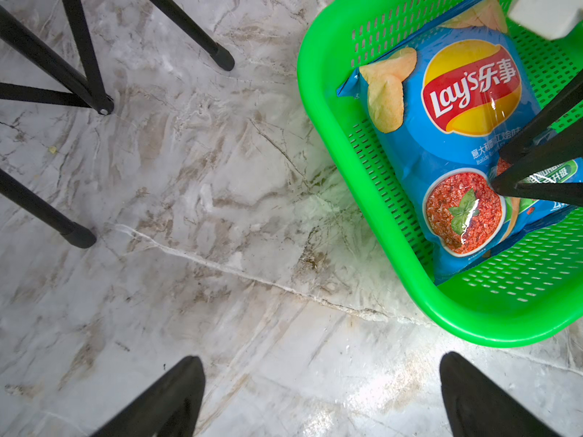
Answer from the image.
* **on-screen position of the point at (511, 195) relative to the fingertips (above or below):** Above.
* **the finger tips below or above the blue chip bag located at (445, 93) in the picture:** Below.
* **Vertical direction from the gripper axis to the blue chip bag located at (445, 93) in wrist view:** Up.
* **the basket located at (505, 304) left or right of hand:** Right.
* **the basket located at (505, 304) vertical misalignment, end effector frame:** 1.4 inches down.
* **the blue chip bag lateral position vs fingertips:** 3.8 inches to the right.
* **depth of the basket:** 6.8 inches.
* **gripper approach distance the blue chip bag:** 6.0 inches.
